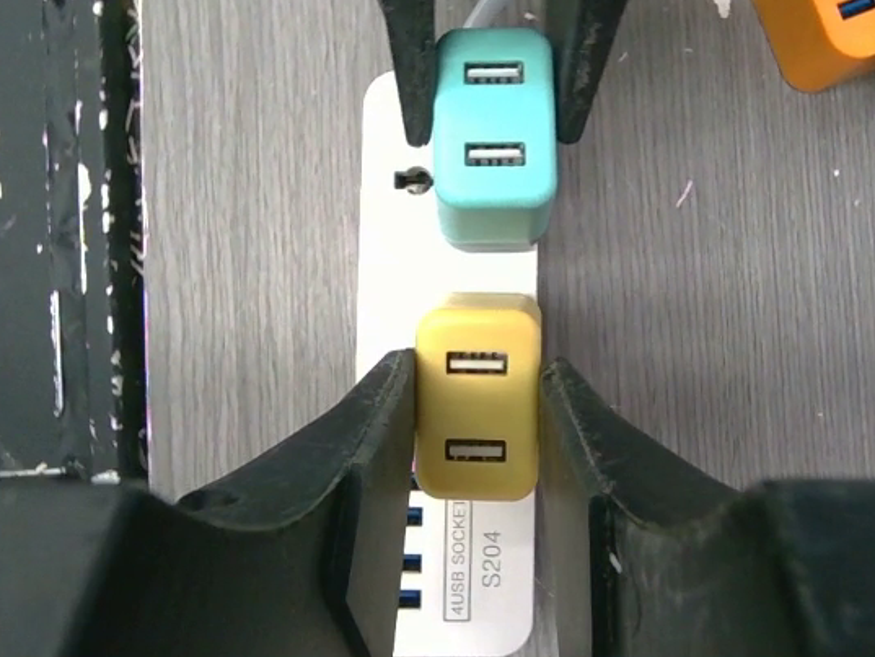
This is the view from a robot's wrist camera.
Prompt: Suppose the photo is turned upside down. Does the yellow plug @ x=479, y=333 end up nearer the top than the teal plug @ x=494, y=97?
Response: Yes.

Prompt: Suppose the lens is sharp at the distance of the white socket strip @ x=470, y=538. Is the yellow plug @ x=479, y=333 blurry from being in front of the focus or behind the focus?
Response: In front of the focus.

